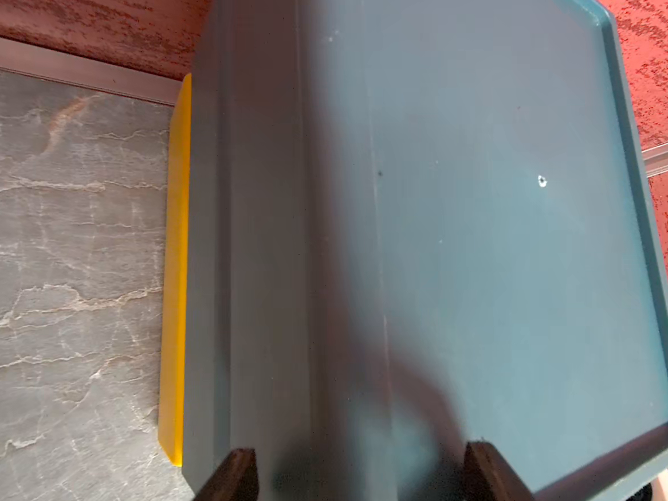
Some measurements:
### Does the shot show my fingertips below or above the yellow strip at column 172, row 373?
below

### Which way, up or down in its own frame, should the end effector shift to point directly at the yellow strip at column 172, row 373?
down

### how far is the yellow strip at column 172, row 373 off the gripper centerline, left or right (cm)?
left 10.5 cm

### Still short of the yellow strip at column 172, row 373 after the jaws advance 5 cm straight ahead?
yes

